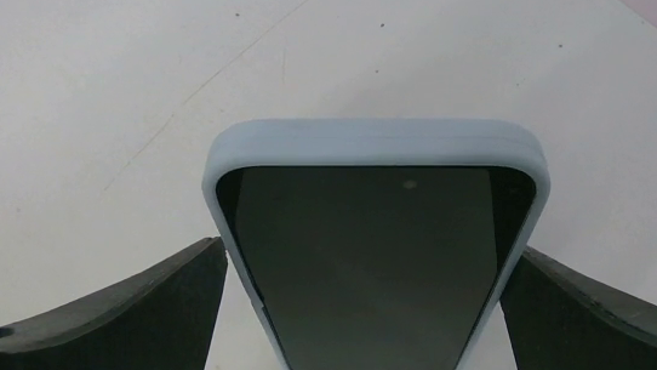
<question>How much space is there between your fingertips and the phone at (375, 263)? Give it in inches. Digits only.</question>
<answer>1</answer>
